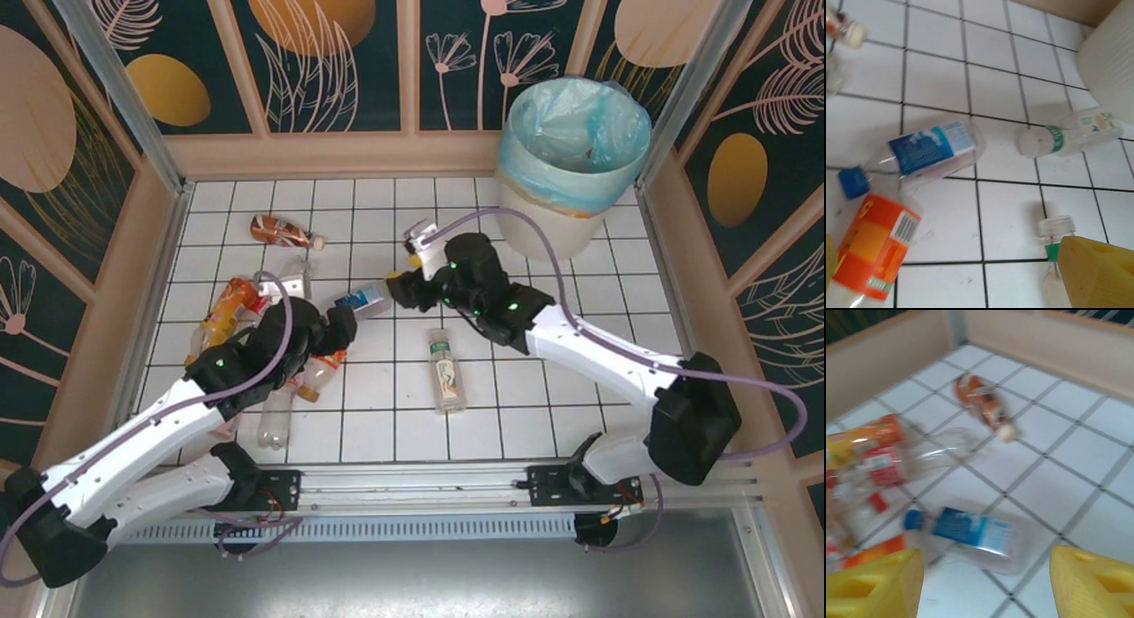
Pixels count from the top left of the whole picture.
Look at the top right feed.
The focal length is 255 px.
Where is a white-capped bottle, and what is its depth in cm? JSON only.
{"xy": [1072, 131], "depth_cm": 35.3}
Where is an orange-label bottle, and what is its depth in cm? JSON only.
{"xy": [876, 247], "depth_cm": 20.8}
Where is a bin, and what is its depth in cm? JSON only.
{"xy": [1123, 57], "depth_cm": 41.4}
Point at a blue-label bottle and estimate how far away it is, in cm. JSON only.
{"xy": [925, 149], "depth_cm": 26.1}
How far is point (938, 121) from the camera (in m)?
0.35
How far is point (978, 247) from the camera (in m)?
0.30
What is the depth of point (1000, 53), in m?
0.45
